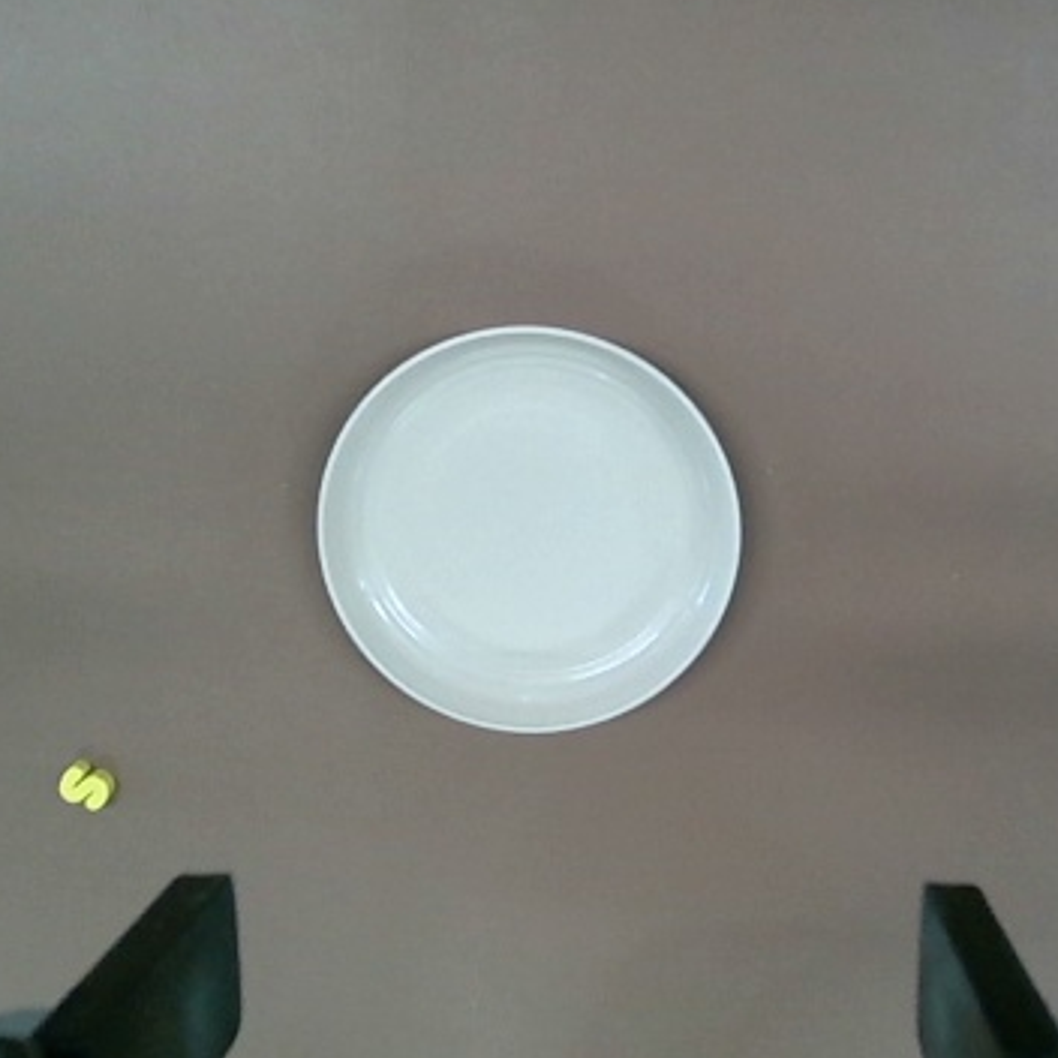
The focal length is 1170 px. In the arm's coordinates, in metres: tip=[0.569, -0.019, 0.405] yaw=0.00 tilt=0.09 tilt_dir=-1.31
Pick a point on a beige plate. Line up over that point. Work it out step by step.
Beige plate: at (530, 527)
Going straight down, the gripper lands at: (615, 443)
Error right in the picture ≈ -0.042 m
Error up in the picture ≈ -0.041 m
Picture right, in the arm's axes = (cos(yaw), sin(yaw)) = (cos(0.00), sin(0.00)) = (1.000, 0.000)
Picture up, in the arm's axes = (-sin(yaw), cos(yaw)) = (0.000, 1.000)
Move = error right · picture right + error up · picture up = -0.042 · (1.000, 0.000) + (-0.041) · (0.000, 1.000) = (-0.042, -0.041) m
Target = tip + move = (0.569, -0.019) + (-0.042, -0.041) = (0.527, -0.060) m
Distance to move = √((-0.042)² + (-0.041)²) = 0.059 m
Already lined up (within 0.02 m)? 0.059 ≥ 0.02, so no
